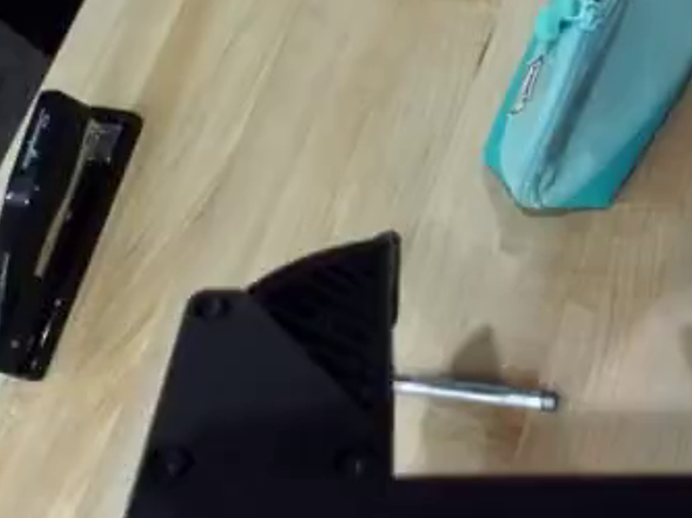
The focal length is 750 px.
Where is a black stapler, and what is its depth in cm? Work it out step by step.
Position in the image: (81, 137)
Edge pixels: (1, 218), (90, 252)
Apparent size = sqrt((90 - 1)^2 + (252 - 218)^2) = 95 px
Real size ≈ 5.8 cm
Depth = focal length * real size / apparent size = 750 * 5.8 / 95 = 45.8 cm
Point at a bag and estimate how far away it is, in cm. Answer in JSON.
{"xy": [628, 19], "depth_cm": 34.9}
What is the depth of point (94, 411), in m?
0.457
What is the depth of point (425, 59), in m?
0.471
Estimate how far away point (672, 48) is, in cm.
37.5
